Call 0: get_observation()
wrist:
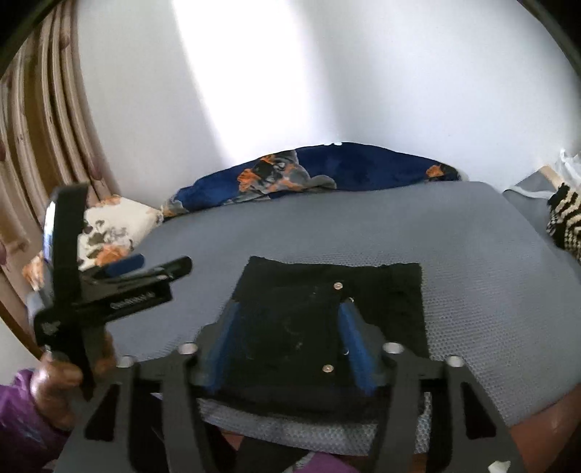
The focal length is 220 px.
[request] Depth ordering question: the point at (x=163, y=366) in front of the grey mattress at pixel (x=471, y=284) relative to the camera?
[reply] Yes
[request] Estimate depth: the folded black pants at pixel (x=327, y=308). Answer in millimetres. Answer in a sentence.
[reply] The folded black pants at pixel (x=327, y=308) appear at a camera distance of 246 mm.
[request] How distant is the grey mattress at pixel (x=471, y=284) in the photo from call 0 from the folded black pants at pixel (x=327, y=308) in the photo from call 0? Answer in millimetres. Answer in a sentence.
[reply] The estimated distance from the grey mattress at pixel (x=471, y=284) in the photo from call 0 to the folded black pants at pixel (x=327, y=308) in the photo from call 0 is 227 mm.
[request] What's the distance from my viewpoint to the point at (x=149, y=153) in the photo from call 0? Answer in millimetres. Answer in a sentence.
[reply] Measured from the camera, the point at (x=149, y=153) in the photo from call 0 is 769 mm away.
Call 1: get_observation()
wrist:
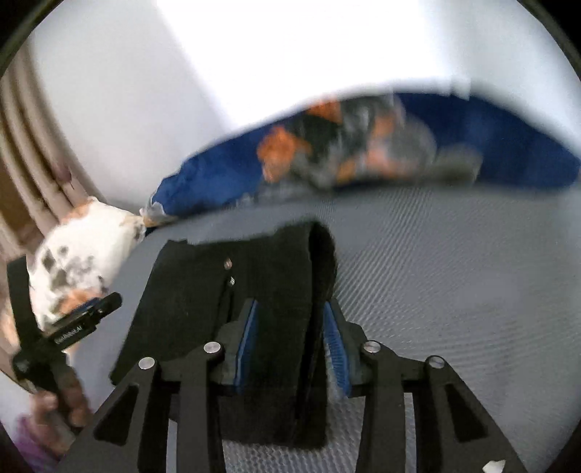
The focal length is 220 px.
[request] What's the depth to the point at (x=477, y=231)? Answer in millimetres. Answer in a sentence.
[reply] The z-distance from the camera to the point at (x=477, y=231) is 152 mm.
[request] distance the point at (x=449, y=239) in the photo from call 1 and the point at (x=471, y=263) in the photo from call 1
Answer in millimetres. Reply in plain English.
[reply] Straight-line distance, the point at (x=449, y=239) in the photo from call 1 to the point at (x=471, y=263) in the photo from call 1: 32 mm.
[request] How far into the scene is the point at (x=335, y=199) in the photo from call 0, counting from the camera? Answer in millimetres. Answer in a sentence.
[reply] The camera's distance to the point at (x=335, y=199) in the photo from call 0 comes out to 551 mm.
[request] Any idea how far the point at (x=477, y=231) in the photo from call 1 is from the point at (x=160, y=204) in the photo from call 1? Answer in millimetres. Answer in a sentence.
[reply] The straight-line distance between the point at (x=477, y=231) in the photo from call 1 and the point at (x=160, y=204) in the photo from call 1 is 519 mm.
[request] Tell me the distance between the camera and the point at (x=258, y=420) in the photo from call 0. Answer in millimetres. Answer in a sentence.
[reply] The point at (x=258, y=420) in the photo from call 0 sits 185 mm from the camera.
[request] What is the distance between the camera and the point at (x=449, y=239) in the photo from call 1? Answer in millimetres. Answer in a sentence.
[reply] The point at (x=449, y=239) in the photo from call 1 appears at a camera distance of 162 mm.
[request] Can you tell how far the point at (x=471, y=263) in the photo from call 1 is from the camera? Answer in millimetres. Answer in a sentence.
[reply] Relative to the camera, the point at (x=471, y=263) in the photo from call 1 sits at a depth of 138 mm.
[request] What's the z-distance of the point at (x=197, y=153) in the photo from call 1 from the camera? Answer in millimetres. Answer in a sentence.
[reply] The scene depth at the point at (x=197, y=153) in the photo from call 1 is 332 mm.
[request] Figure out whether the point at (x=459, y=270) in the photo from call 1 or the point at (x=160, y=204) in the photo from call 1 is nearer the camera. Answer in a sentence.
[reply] Out of the point at (x=160, y=204) in the photo from call 1 and the point at (x=459, y=270) in the photo from call 1, closest to the camera is the point at (x=459, y=270) in the photo from call 1.
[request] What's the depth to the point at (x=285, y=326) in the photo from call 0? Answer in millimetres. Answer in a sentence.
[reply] The depth of the point at (x=285, y=326) in the photo from call 0 is 247 mm.
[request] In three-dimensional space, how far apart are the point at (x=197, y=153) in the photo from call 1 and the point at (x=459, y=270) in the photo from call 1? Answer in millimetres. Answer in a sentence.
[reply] The distance from the point at (x=197, y=153) in the photo from call 1 to the point at (x=459, y=270) in the photo from call 1 is 389 mm.
